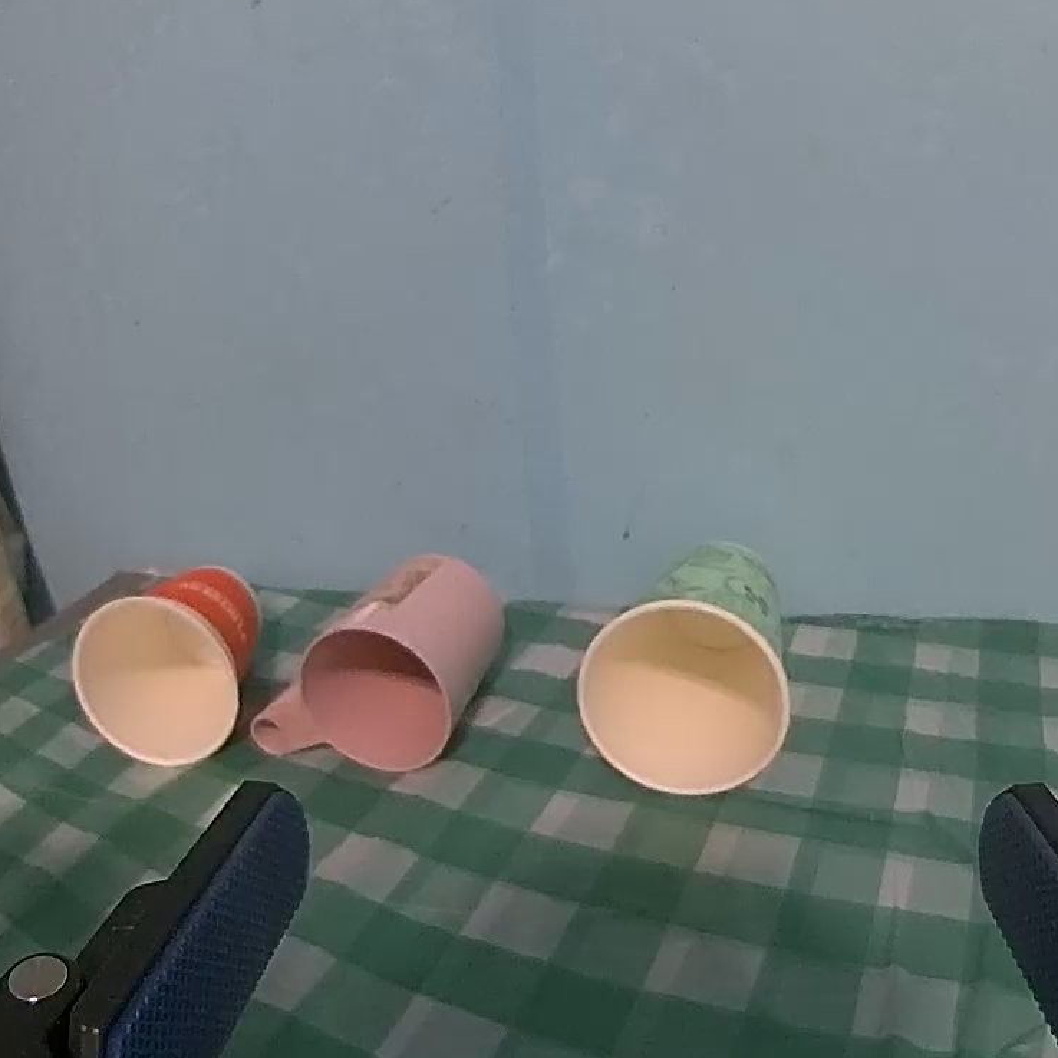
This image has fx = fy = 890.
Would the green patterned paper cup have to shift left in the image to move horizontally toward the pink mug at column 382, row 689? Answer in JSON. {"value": "yes"}
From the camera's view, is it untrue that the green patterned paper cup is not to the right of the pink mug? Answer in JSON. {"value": "yes"}
